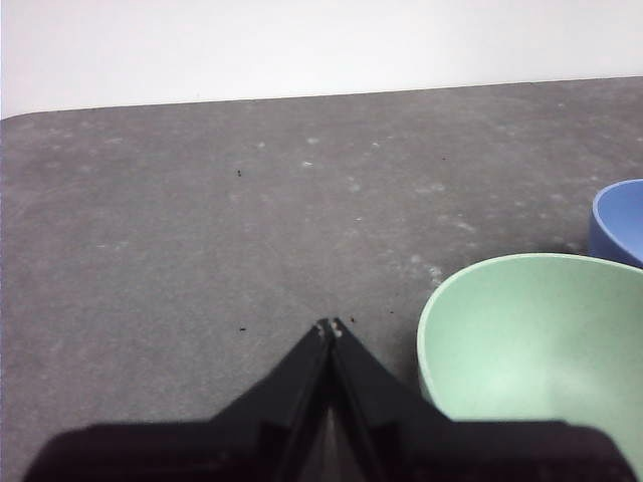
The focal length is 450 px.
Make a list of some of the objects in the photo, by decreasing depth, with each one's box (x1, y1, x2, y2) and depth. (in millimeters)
- blue bowl: [589, 179, 643, 268], 320 mm
- light green bowl: [417, 254, 643, 480], 253 mm

